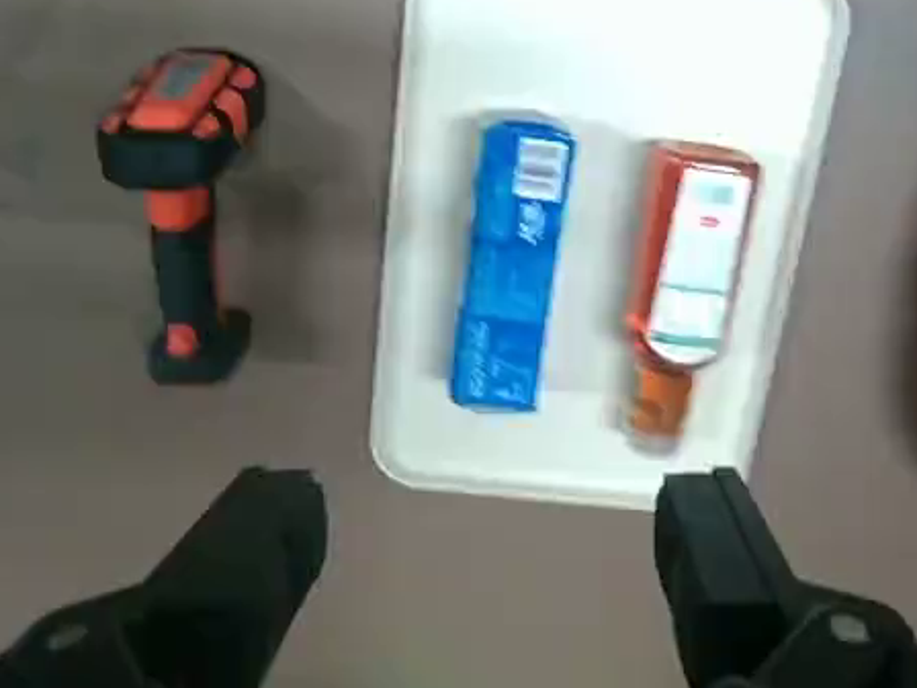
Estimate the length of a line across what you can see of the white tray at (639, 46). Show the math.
Real size ≈ 27.0 cm
Edge pixels: (390, 195), (797, 255)
Size in the image = √((797 − 390)² + (255 − 195)²) = 411 px
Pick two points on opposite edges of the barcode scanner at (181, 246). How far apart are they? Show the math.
Real size ≈ 19.5 cm
Edge pixels: (181, 50), (181, 381)
Size in the image = 381 − 50 = 331 px
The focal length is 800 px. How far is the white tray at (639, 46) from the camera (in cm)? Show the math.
Depth = focal length × real size ÷ size in the image = 800 × 27.0 ÷ 411 = 52.6 cm
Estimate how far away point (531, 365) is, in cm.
48.3
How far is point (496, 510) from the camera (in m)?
0.576
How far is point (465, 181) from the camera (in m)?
0.508
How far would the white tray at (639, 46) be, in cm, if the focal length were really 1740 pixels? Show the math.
Depth = focal length × real size ÷ size in the image = 1740 × 27.0 ÷ 411 = 114.3 cm
